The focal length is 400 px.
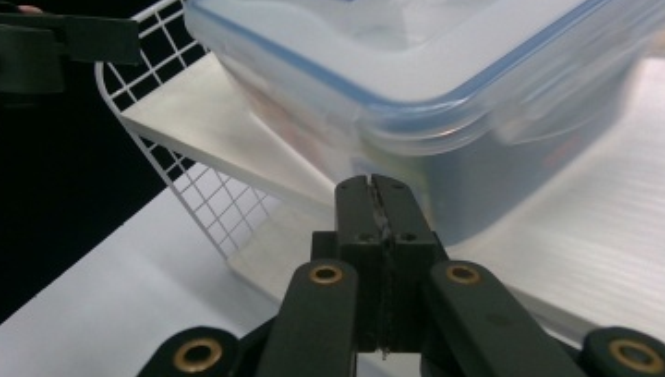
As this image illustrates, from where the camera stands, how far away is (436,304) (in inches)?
2.72

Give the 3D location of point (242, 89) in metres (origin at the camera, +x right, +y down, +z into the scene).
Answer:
(-0.050, -0.056, 0.226)

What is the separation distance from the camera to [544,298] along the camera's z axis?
12.5 centimetres

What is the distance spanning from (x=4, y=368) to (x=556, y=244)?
53.3 cm

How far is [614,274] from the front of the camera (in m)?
0.139

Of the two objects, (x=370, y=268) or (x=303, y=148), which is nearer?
(x=370, y=268)

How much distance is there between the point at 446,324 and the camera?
2.57 inches

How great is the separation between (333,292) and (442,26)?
121 millimetres

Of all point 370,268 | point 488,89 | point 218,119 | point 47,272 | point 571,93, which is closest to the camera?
point 370,268

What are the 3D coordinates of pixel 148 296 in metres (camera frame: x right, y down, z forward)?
(-0.200, 0.118, 0.438)

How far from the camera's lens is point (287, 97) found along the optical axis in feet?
0.542

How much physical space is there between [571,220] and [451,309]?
0.124m

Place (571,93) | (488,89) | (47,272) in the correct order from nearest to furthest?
(488,89) < (571,93) < (47,272)

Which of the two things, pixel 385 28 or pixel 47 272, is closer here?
pixel 385 28

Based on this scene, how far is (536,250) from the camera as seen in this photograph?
5.92 inches

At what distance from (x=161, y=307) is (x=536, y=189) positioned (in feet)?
1.268

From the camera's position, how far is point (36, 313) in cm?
46.6

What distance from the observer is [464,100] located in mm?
102

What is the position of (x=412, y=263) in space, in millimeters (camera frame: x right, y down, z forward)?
(16, 15, 79)

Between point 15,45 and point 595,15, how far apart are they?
19.9 centimetres

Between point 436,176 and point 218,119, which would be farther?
point 218,119

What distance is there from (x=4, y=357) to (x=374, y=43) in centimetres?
51.9

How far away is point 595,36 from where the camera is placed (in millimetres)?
138
